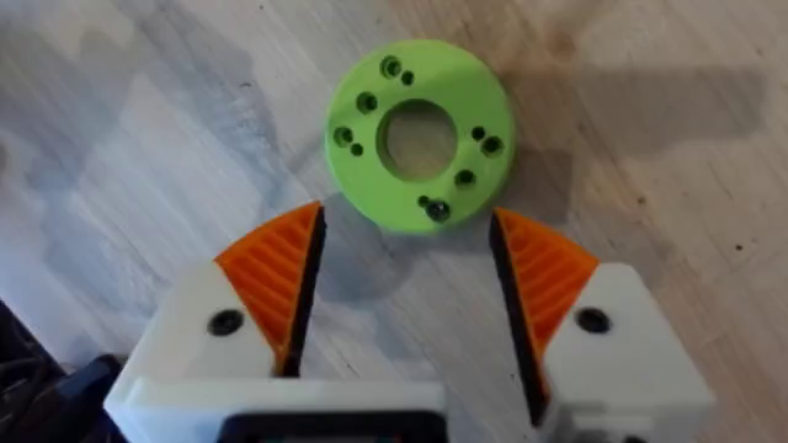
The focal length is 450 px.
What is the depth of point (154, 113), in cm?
24.5
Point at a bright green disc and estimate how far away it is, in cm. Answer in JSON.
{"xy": [474, 103], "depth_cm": 19.7}
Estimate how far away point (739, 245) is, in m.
0.211
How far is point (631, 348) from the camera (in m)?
0.134
